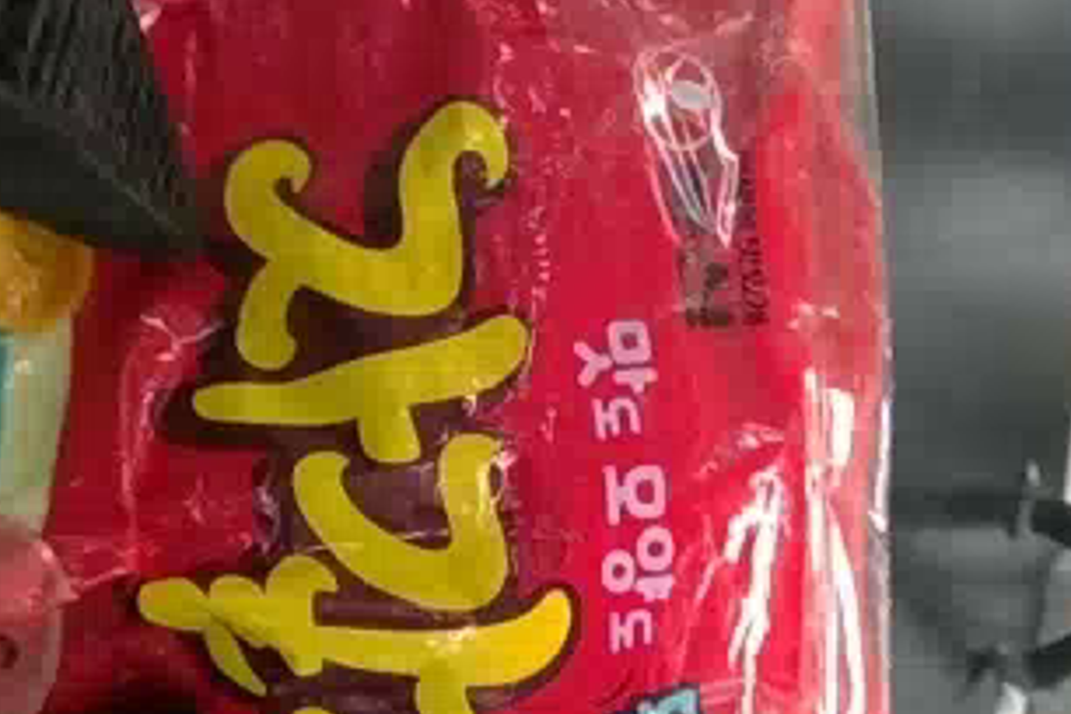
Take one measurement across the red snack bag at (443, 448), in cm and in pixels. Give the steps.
Physical span: about 10.3 cm
Edge pixels: (64, 448), (883, 448)
Span in pixels = 883 - 64 = 819 px
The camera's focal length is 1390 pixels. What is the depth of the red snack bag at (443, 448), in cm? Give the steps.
Depth = focal length * physical span / span in pixels = 1390 * 10.3 / 819 = 17.5 cm
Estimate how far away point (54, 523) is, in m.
0.159
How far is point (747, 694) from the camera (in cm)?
17.5
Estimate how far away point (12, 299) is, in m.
0.155
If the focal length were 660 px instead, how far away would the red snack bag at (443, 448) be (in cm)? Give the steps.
Depth = focal length * physical span / span in pixels = 660 * 10.3 / 819 = 8.3 cm
